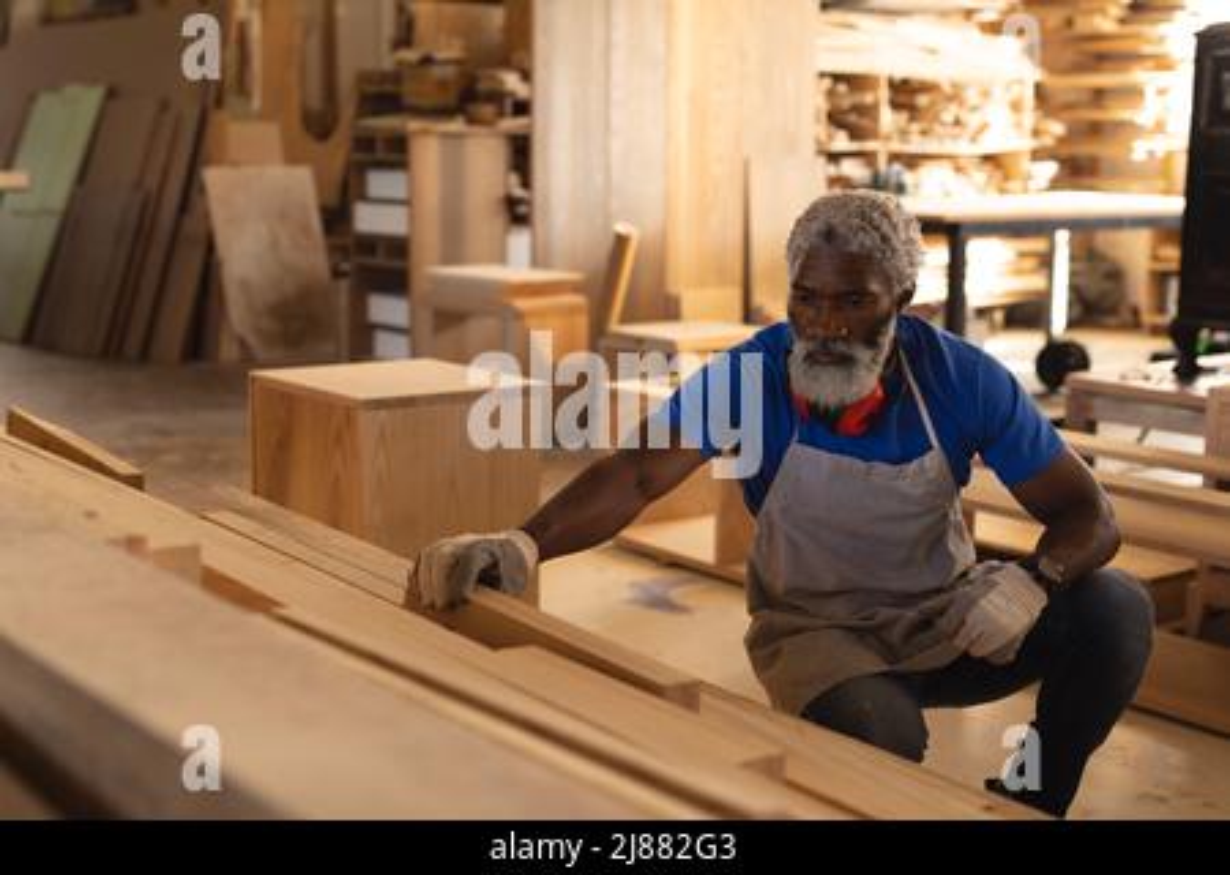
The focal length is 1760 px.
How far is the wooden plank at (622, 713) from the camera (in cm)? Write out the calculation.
Endpoints: (496, 657), (780, 777)
Physical size ≈ 35.0 cm
Size in pixels = √((780 − 496)² + (777 − 657)²) = 308 px
Depth = focal length × physical size ÷ size in pixels = 1760 × 35.0 ÷ 308 = 200.0 cm
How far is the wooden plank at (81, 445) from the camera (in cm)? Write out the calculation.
Endpoints: (5, 418), (145, 479)
Physical size ≈ 32.1 cm
Size in pixels = √((145 − 5)² + (479 − 418)²) = 153 px
Depth = focal length × physical size ÷ size in pixels = 1760 × 32.1 ÷ 153 = 369.3 cm
